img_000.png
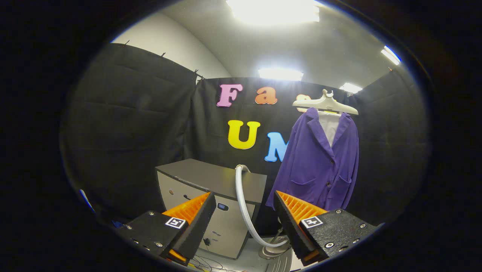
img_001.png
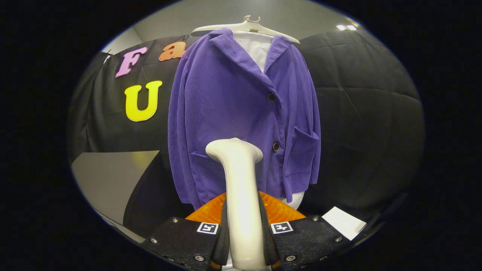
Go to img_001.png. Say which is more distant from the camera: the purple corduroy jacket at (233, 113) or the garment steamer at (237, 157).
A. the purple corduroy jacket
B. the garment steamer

A

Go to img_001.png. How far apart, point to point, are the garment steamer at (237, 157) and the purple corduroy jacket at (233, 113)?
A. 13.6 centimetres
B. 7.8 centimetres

A

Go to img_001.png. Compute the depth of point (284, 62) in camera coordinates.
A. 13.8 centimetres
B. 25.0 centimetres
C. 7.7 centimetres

B

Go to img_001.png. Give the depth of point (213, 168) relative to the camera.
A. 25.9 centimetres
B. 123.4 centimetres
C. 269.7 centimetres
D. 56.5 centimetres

A

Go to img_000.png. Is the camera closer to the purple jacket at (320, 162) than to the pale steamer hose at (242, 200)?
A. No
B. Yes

A

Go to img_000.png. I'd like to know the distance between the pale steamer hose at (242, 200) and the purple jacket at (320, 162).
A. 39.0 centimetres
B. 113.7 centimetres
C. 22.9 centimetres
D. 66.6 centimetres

A

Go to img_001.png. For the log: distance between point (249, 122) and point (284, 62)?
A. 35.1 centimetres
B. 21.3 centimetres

B

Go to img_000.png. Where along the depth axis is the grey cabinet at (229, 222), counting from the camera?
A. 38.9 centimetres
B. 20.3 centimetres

A

